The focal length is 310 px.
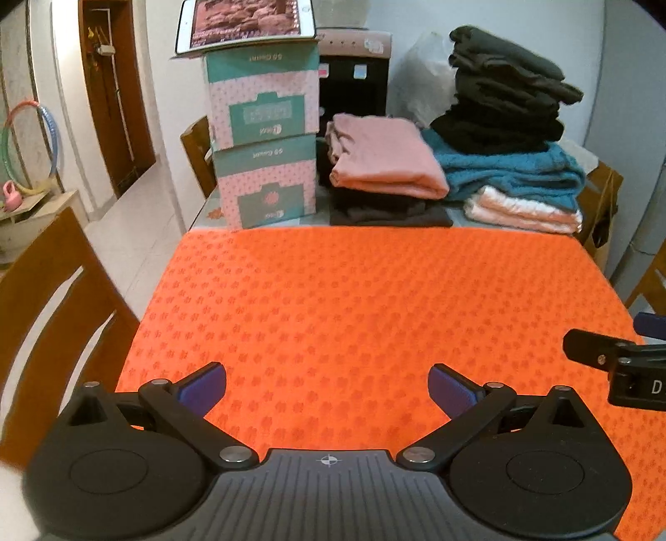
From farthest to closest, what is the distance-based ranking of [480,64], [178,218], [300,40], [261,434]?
[178,218]
[480,64]
[300,40]
[261,434]

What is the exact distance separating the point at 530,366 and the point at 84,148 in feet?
9.643

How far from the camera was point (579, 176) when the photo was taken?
0.449m

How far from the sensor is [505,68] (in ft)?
1.241

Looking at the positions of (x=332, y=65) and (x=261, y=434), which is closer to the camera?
(x=261, y=434)

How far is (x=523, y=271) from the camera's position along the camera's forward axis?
0.446m

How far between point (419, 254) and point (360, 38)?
651 mm

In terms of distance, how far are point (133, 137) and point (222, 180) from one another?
335.1 centimetres

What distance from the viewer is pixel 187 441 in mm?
63

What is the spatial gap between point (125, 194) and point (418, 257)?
9.771ft

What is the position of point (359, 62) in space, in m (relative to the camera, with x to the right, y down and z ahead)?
(0.086, -0.636, 0.697)

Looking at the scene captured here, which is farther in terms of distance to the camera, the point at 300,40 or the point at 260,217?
the point at 260,217

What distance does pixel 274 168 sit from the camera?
18.18 inches

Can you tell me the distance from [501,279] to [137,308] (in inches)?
64.08

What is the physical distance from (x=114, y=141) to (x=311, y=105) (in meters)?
3.099

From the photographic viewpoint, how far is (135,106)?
2.436m

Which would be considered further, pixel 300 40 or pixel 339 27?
pixel 339 27

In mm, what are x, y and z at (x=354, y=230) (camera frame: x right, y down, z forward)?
(43, -100, 510)

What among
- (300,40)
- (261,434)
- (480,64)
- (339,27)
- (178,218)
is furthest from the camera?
(178,218)

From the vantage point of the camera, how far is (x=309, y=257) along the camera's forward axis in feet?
1.506

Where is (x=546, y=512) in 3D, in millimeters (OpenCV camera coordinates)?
(41, 41, 36)

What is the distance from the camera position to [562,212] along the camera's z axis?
0.488m

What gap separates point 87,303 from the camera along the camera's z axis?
439mm
